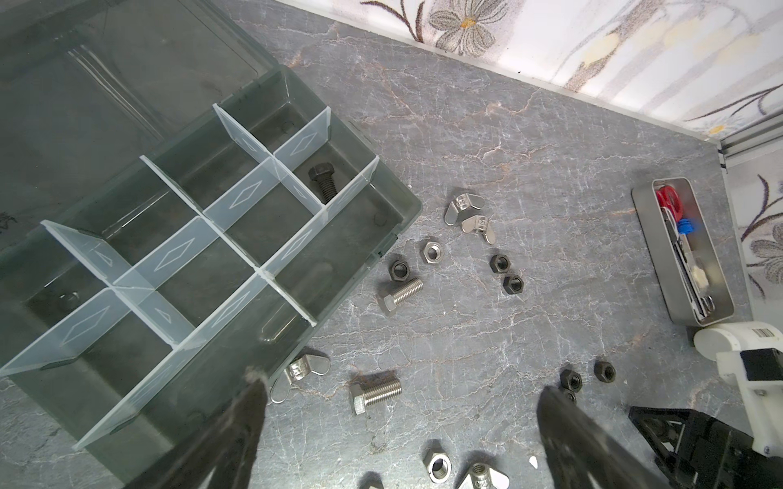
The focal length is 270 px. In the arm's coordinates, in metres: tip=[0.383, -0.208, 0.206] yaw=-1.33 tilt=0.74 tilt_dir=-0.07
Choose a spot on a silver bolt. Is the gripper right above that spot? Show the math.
Silver bolt: pixel (376, 396)
Where the gripper would land: (344, 341)
Offset right in the picture ≈ 0.031 m
Offset up in the picture ≈ -0.048 m
Picture right, in the arm's axes = (cos(yaw), sin(yaw)) = (cos(-1.33), sin(-1.33)) = (0.238, -0.971)
Picture up, in the arm's axes = (-sin(yaw), cos(yaw)) = (0.971, 0.238)
Move = offset right * picture right + offset up * picture up = 0.031 * (0.238, -0.971) + (-0.048) * (0.971, 0.238) = (-0.039, -0.042) m
Goal = tip + move = (0.383, -0.208) + (-0.039, -0.042) = (0.344, -0.250) m
Length of the move = sqrt((-0.039)^2 + (-0.042)^2) = 0.057 m
Lined up (within 0.02 m)? 0.057 >= 0.02, so no
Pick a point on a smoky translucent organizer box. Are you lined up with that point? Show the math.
Smoky translucent organizer box: pixel (355, 241)
Where the gripper would land: (344, 341)
Offset right in the picture ≈ 0.007 m
Offset up in the picture ≈ 0.097 m
Picture right, in the arm's axes = (cos(yaw), sin(yaw)) = (cos(-1.33), sin(-1.33)) = (0.238, -0.971)
Picture up, in the arm's axes = (-sin(yaw), cos(yaw)) = (0.971, 0.238)
Move = offset right * picture right + offset up * picture up = 0.007 * (0.238, -0.971) + 0.097 * (0.971, 0.238) = (0.096, 0.016) m
Goal = tip + move = (0.383, -0.208) + (0.096, 0.016) = (0.479, -0.192) m
Length of the move = sqrt(0.096^2 + 0.016^2) = 0.097 m
Lined up (within 0.02 m)? 0.097 >= 0.02, so no
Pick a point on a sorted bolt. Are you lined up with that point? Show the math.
Sorted bolt: pixel (323, 182)
Where the gripper would land: (344, 341)
Offset right in the picture ≈ -0.031 m
Offset up in the picture ≈ 0.151 m
Picture right, in the arm's axes = (cos(yaw), sin(yaw)) = (cos(-1.33), sin(-1.33)) = (0.238, -0.971)
Picture up, in the arm's axes = (-sin(yaw), cos(yaw)) = (0.971, 0.238)
Move = offset right * picture right + offset up * picture up = -0.031 * (0.238, -0.971) + 0.151 * (0.971, 0.238) = (0.139, 0.066) m
Goal = tip + move = (0.383, -0.208) + (0.139, 0.066) = (0.522, -0.142) m
Length of the move = sqrt(0.139^2 + 0.066^2) = 0.154 m
Lined up (within 0.02 m)? 0.154 >= 0.02, so no
